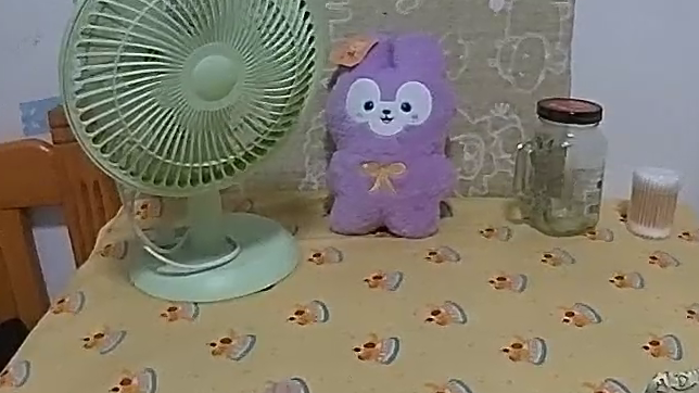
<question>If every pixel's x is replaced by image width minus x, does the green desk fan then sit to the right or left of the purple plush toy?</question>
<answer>right</answer>
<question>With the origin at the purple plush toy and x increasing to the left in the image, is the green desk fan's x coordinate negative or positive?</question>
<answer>positive</answer>
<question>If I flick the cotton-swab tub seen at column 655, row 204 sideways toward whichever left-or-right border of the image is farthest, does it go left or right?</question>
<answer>left</answer>
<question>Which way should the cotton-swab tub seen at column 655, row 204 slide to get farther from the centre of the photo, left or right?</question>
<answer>right</answer>
